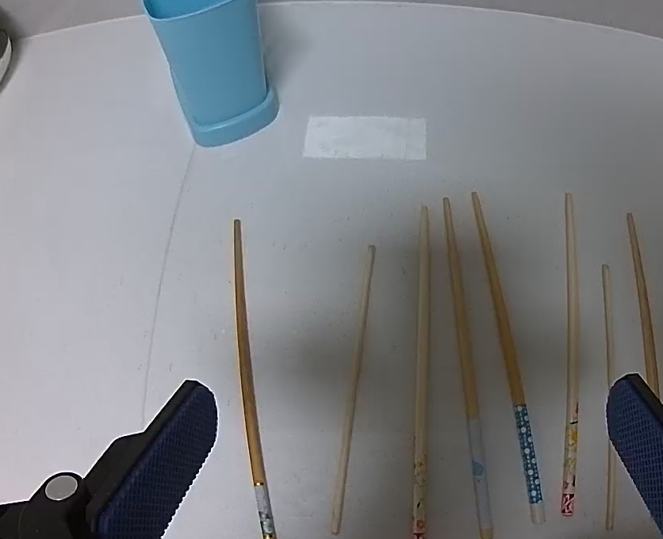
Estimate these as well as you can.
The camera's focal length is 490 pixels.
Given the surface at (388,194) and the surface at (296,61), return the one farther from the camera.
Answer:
The surface at (296,61).
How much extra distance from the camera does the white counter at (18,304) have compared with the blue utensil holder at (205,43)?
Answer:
1.8 inches.
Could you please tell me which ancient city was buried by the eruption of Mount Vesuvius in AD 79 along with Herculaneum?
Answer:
Pompeii
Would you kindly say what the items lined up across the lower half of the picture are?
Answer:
Chopsticks
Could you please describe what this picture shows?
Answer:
Several wooden chopsticks, some with patterned ends, are laid out in a row on a white surface below a light blue cup-like holder, with the gripper's dark blue textured fingers at the lower edges.
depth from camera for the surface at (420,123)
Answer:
15.0 inches.
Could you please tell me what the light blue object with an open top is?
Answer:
A cup-like holder
